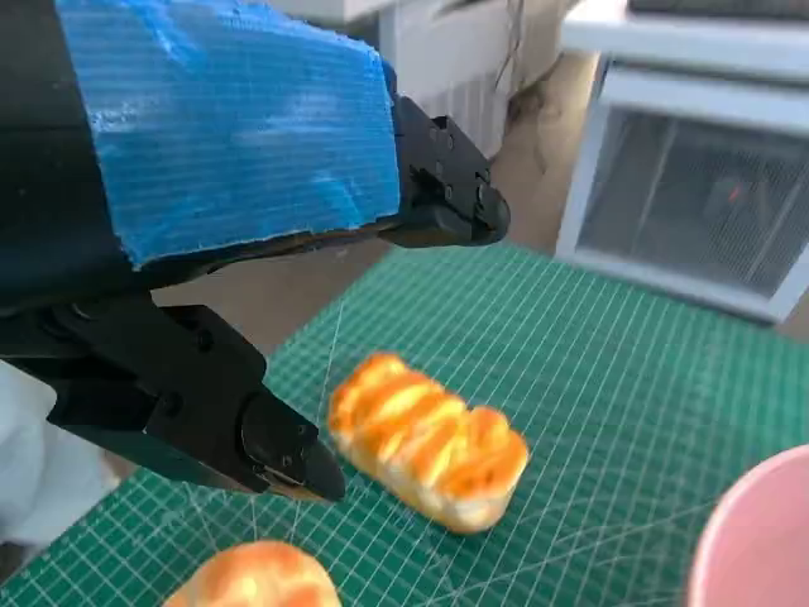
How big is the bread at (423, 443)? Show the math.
True size: about 10.4 cm
Opposite edges: (334, 395), (512, 491)
Apparent size = sqrt((512 - 334)^2 + (491 - 395)^2) = 202 px
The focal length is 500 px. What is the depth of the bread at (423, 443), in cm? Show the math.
Depth = focal length * true size / apparent size = 500 * 10.4 / 202 = 25.7 cm
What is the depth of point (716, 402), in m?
0.31
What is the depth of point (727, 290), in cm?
128.8
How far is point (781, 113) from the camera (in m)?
0.78
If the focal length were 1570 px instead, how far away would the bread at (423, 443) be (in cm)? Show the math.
Depth = focal length * true size / apparent size = 1570 * 10.4 / 202 = 80.8 cm
